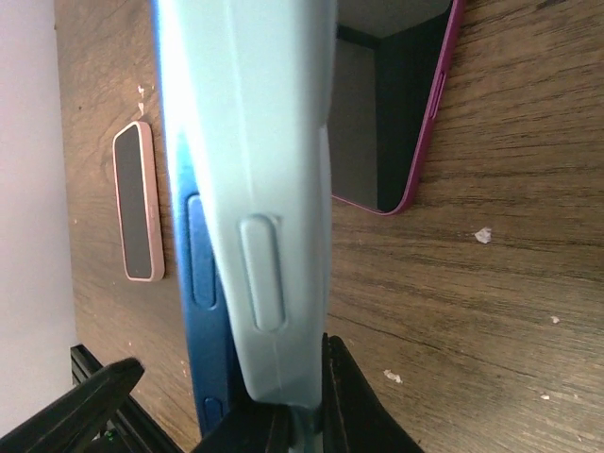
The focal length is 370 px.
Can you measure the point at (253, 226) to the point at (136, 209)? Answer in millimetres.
349 mm
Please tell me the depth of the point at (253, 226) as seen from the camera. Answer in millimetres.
39 mm
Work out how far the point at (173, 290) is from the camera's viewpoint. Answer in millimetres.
334 mm
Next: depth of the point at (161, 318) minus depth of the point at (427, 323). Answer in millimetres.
204 mm
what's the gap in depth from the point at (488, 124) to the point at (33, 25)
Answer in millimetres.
496 mm
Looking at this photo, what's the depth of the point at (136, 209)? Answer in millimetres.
352 mm
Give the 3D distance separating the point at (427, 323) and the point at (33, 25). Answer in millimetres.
796 mm
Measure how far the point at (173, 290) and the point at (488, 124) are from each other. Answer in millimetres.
289 mm
